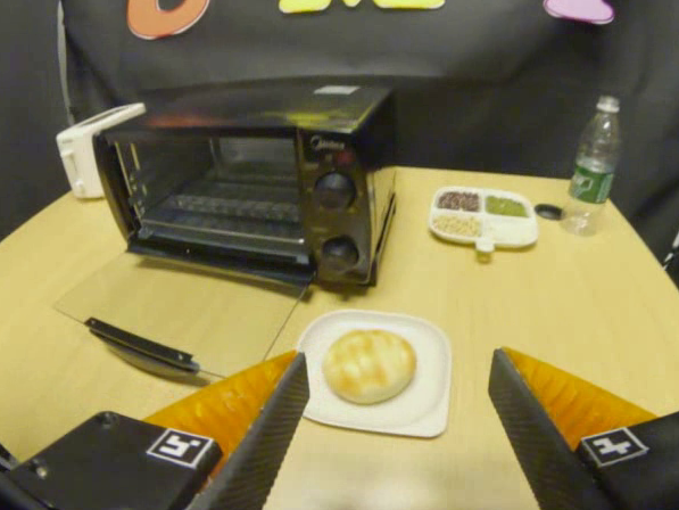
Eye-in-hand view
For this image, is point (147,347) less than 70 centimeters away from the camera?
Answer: yes
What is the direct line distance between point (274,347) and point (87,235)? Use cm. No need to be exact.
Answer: approximately 47 centimeters
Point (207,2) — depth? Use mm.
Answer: approximately 600 millimeters
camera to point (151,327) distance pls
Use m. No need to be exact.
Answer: approximately 0.38 meters
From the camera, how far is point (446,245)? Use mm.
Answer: approximately 496 millimeters
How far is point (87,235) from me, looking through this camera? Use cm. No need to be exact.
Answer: approximately 56 centimeters
